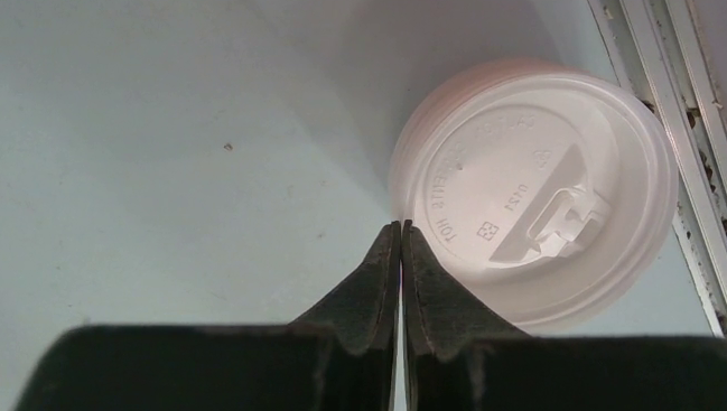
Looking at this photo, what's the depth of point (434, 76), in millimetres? 178
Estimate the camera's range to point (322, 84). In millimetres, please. 175
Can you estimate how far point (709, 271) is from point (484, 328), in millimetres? 254
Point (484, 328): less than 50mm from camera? nope
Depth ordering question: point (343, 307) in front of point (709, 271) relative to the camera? yep
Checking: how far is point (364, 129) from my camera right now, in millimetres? 182
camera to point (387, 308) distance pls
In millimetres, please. 87
